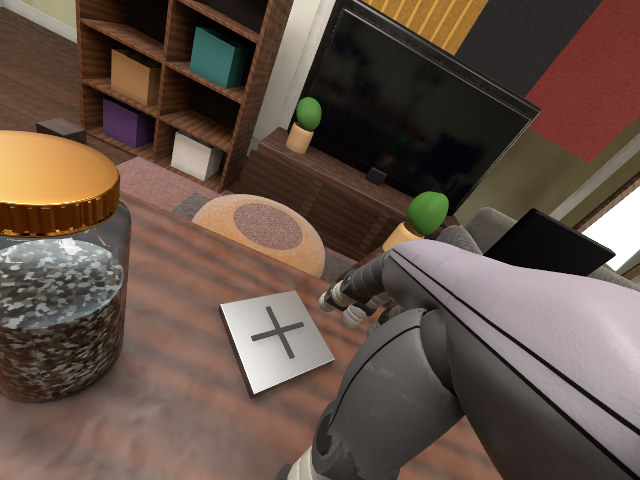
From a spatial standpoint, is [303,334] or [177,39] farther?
[177,39]

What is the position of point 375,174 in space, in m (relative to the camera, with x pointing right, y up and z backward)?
(0.384, 0.453, -1.918)

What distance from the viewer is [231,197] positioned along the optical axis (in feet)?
4.824

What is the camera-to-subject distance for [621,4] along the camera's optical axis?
158.7cm

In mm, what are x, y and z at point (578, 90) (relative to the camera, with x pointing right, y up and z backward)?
(1702, 984, -1824)

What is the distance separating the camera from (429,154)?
1.832 meters

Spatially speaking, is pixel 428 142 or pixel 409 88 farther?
pixel 428 142

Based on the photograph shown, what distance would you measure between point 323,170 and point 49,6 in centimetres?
360.8

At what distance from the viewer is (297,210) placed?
72.66 inches

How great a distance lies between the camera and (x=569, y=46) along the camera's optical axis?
171.3cm

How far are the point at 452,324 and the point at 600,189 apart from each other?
443.7 centimetres

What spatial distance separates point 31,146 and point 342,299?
8.55 inches

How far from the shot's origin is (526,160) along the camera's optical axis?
3.072 metres

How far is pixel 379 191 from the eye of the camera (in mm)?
1890

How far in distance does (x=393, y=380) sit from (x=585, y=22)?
258.3cm

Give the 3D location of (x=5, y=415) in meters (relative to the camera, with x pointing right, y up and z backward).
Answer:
(-0.266, -0.148, -0.234)

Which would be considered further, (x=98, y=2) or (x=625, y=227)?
(x=625, y=227)

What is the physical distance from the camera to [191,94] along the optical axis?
6.286 ft

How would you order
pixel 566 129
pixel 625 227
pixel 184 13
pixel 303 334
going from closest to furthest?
1. pixel 303 334
2. pixel 184 13
3. pixel 566 129
4. pixel 625 227

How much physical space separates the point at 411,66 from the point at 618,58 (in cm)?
133.4

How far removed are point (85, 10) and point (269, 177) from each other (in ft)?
4.153

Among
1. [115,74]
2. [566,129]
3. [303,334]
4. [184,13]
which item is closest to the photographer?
[303,334]

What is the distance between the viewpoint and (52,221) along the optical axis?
15.4 cm
